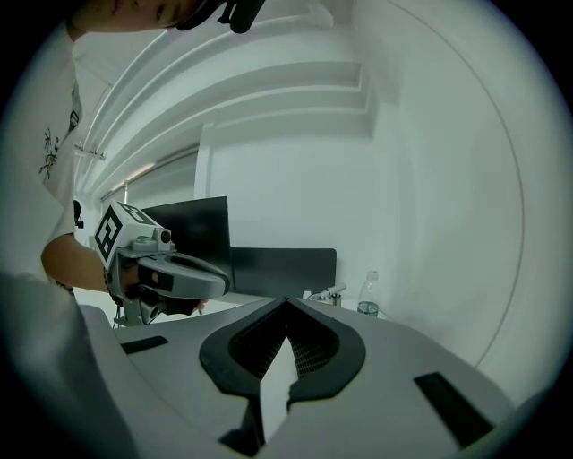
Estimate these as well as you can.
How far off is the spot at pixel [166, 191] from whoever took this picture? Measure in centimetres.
approximately 95.2 cm
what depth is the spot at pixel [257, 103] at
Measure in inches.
approximately 24.2 in
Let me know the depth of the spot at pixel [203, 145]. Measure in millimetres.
approximately 654 mm
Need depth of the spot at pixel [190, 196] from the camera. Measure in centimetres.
approximately 89.7 cm
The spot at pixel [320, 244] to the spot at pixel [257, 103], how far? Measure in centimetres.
approximately 86.3 cm
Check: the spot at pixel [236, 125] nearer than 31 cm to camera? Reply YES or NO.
NO
